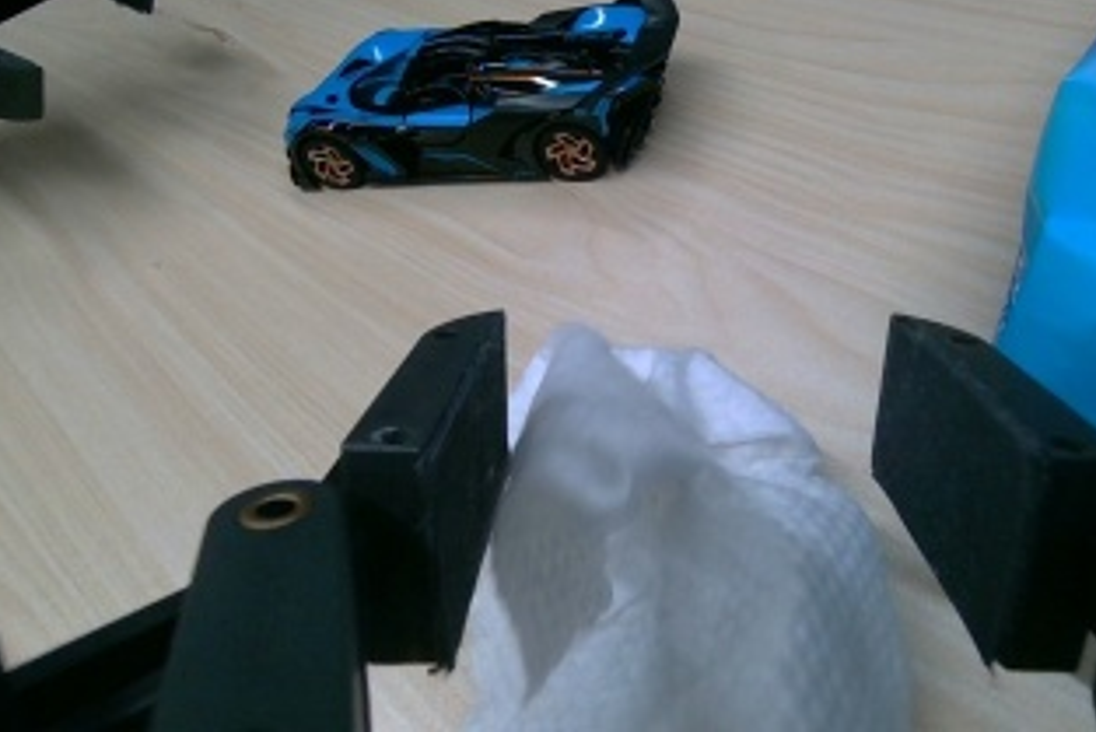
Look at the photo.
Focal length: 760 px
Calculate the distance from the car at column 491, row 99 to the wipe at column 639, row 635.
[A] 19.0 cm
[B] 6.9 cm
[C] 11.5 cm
A

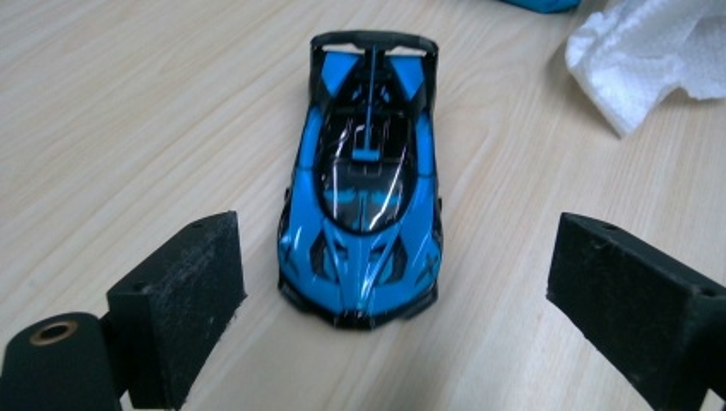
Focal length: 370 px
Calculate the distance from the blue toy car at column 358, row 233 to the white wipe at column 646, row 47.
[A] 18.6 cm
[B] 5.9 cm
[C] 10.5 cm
A

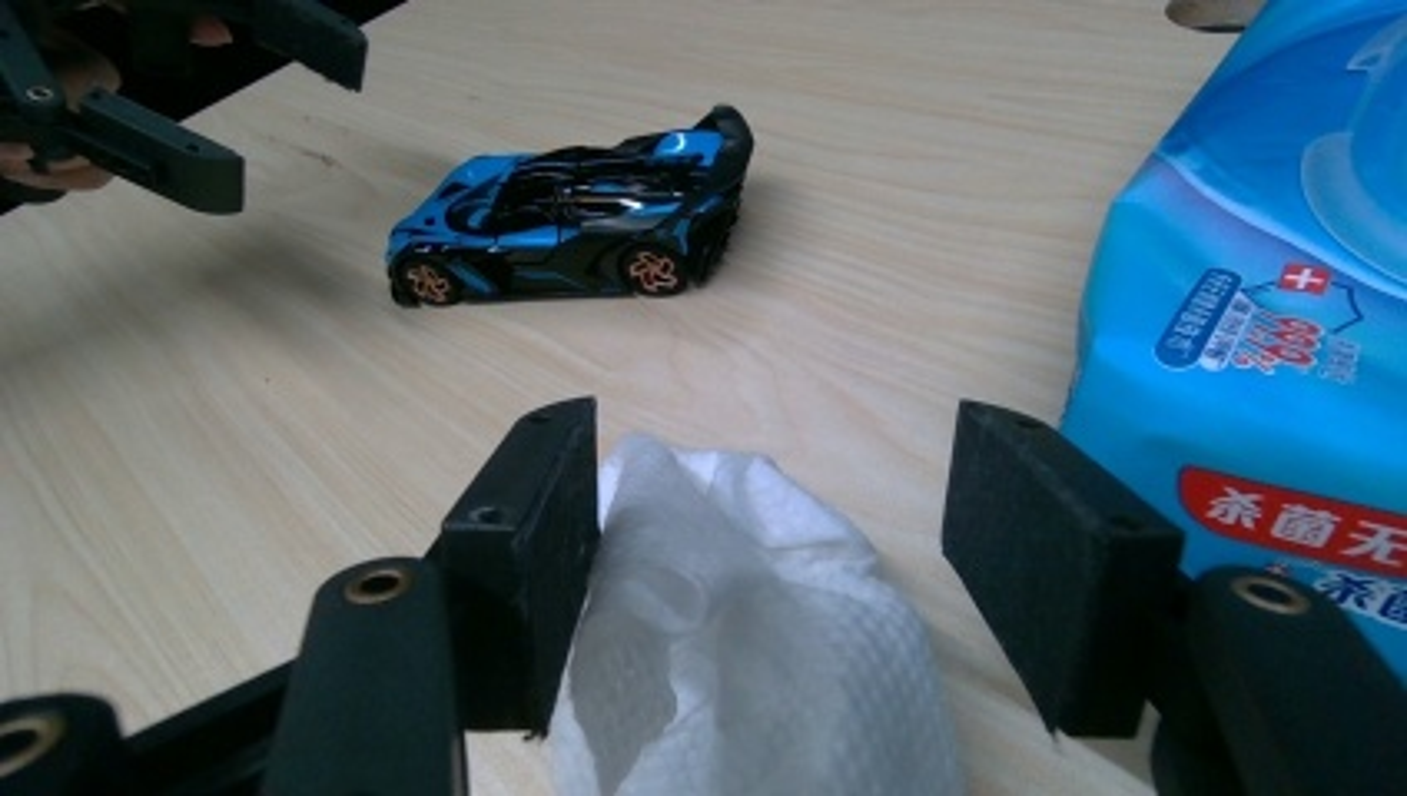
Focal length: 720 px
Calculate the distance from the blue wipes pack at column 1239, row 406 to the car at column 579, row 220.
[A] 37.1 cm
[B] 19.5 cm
B

